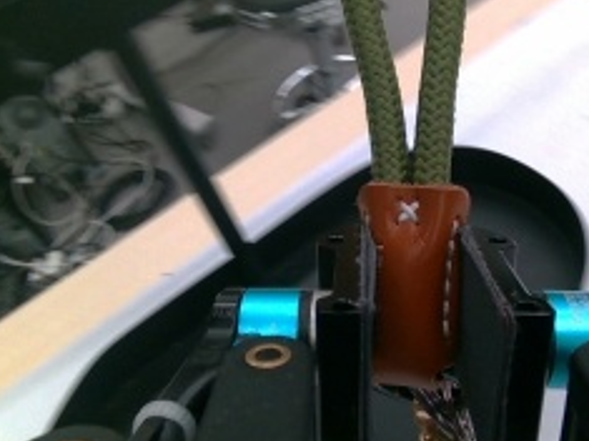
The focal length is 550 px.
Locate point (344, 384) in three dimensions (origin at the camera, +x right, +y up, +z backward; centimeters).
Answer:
(0.7, -2.3, -7.4)

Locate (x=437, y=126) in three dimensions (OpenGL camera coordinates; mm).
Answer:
(23, 15, -85)

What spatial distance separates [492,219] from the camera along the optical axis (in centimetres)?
30.4

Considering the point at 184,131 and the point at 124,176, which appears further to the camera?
the point at 124,176

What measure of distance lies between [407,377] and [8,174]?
1671 mm

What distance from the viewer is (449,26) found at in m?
0.09

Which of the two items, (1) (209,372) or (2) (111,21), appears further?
(2) (111,21)

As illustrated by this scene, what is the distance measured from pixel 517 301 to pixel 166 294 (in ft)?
1.00

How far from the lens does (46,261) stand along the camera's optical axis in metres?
1.50

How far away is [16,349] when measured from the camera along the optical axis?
378 mm

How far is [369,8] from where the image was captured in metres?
0.09

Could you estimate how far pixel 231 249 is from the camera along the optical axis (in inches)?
11.18

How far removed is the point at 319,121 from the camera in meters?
0.46

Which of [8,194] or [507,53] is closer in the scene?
[507,53]

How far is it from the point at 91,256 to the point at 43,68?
1378mm

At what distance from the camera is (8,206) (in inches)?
58.44

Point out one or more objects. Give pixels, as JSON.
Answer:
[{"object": "olive woven cord", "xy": [439, 61]}]

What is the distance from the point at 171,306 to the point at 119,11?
162mm
